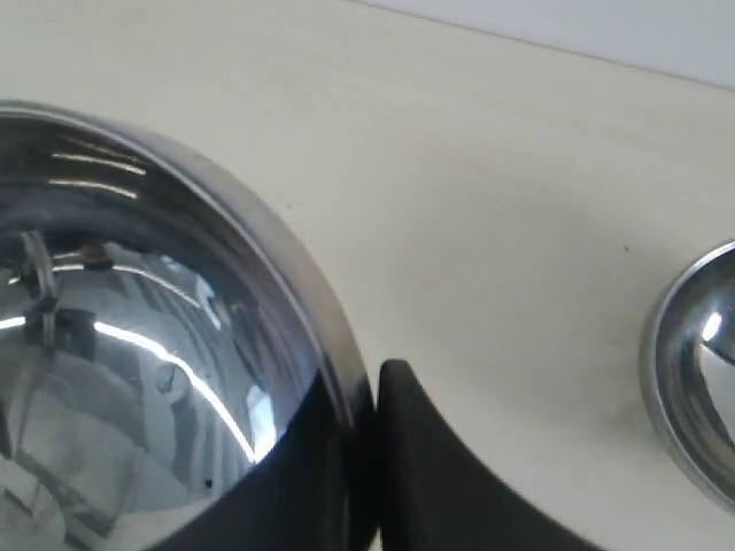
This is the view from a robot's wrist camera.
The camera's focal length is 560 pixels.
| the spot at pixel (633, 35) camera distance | 0.359 m |
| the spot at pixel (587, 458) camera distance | 0.293 m |
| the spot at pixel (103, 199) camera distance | 0.145 m |
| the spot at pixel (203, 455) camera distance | 0.138 m |
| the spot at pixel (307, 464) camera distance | 0.078 m |
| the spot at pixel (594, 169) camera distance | 0.348 m |
